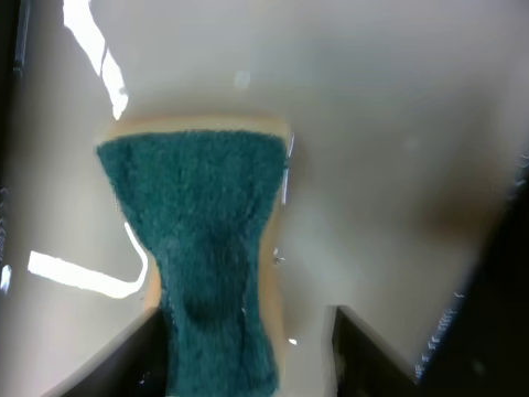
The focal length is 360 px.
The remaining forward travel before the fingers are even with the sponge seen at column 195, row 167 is 0.7 inches.
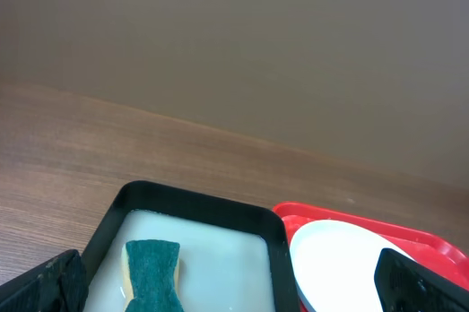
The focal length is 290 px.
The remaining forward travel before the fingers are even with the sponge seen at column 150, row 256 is 4.9 inches.
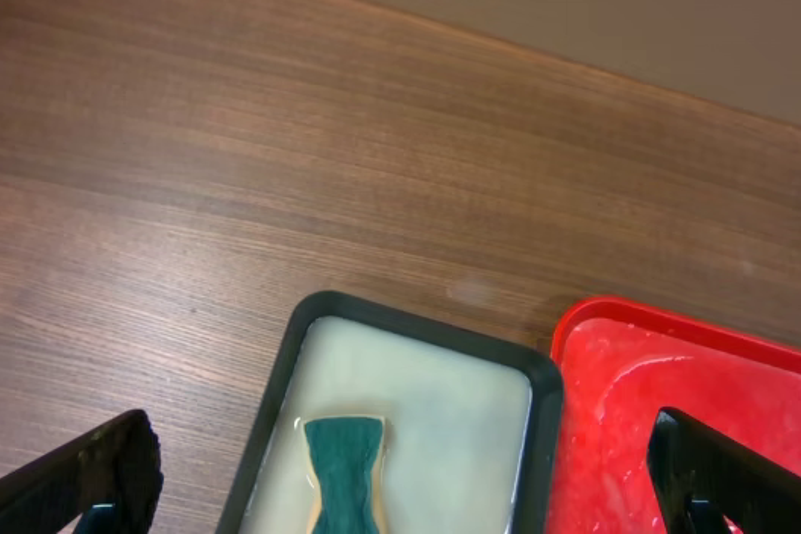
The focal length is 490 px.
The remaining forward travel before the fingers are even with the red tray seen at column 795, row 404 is 8.7 inches.
